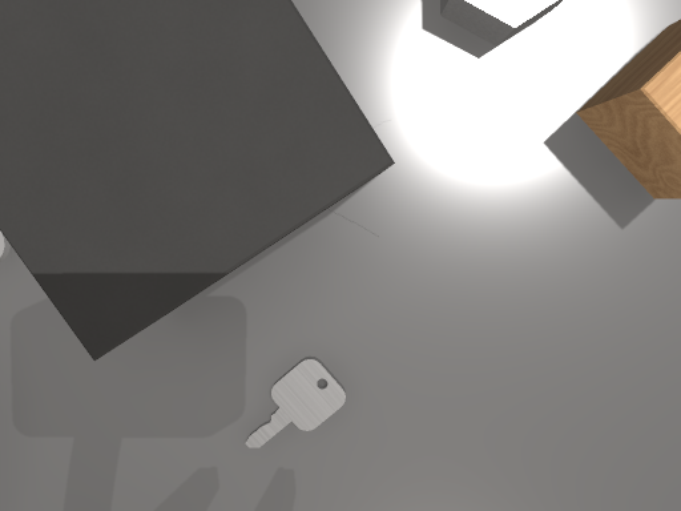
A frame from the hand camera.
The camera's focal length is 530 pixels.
Looking at this photo, what's the depth of the key at (x=301, y=399)? 0.194 metres.
Depth-wise, the surface at (x=222, y=441) or the box at (x=164, y=148): which comes first? The box at (x=164, y=148).
Which of the two, the surface at (x=125, y=281) or the surface at (x=217, y=320), is further from the camera? The surface at (x=217, y=320).
